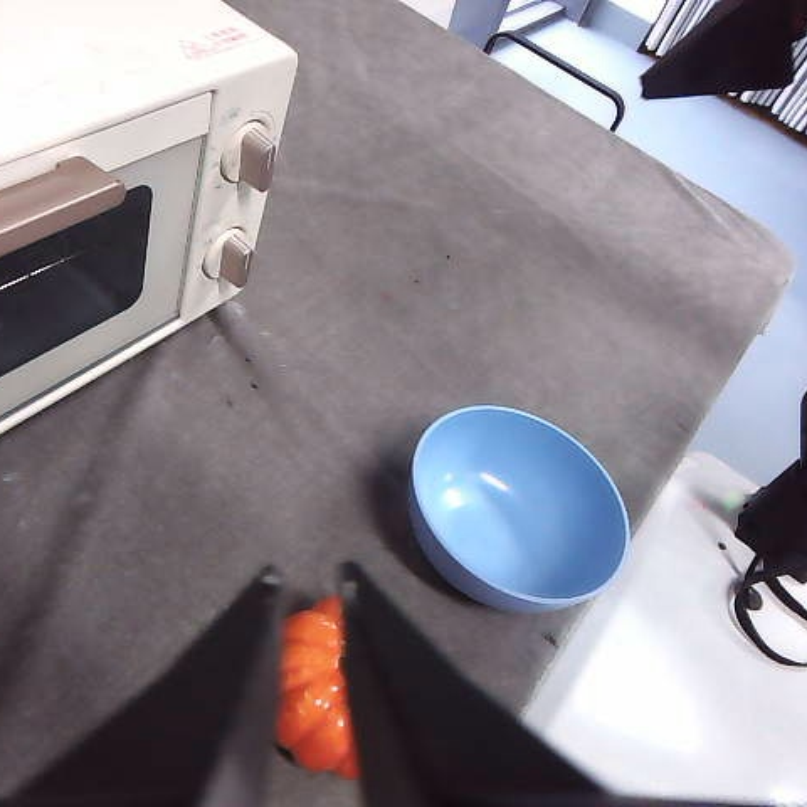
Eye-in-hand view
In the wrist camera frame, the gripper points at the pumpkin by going down.
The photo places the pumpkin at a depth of thirty-six centimetres.
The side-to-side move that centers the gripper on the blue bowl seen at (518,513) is fourteen centimetres to the right.
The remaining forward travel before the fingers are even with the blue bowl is thirty-five centimetres.
